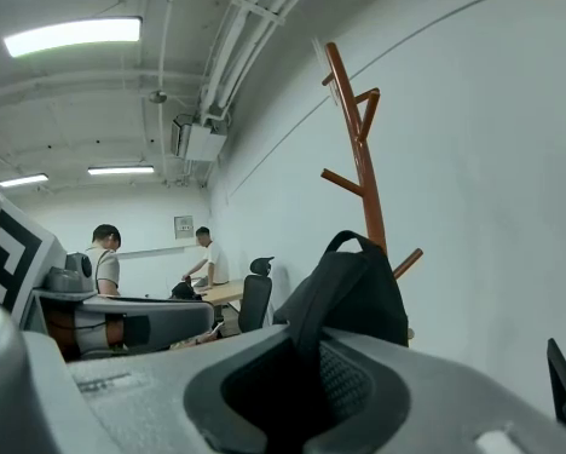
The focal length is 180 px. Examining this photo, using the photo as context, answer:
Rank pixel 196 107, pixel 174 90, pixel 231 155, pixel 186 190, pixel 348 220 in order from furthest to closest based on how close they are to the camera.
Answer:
1. pixel 186 190
2. pixel 231 155
3. pixel 196 107
4. pixel 174 90
5. pixel 348 220

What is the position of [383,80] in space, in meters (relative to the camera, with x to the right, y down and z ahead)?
(0.486, -0.744, 0.696)

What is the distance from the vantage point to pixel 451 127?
1.606 ft

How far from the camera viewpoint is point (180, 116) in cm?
203.3

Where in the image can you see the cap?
(352,283)

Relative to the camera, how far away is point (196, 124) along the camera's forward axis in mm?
2077

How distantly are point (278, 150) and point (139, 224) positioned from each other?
3715mm

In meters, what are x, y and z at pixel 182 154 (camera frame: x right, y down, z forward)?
(-1.604, -1.137, 2.646)

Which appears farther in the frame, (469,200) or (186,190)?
(186,190)

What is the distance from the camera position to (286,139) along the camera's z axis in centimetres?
146.3

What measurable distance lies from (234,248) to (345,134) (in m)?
2.411

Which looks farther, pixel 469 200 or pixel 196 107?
pixel 196 107

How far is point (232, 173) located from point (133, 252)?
2.898 m

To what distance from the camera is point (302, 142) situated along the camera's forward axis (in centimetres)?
129.0

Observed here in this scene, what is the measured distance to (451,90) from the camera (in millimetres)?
451

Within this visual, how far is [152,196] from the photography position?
3710mm

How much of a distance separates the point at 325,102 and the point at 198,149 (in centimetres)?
215.7

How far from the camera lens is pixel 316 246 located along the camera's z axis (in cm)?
126.8
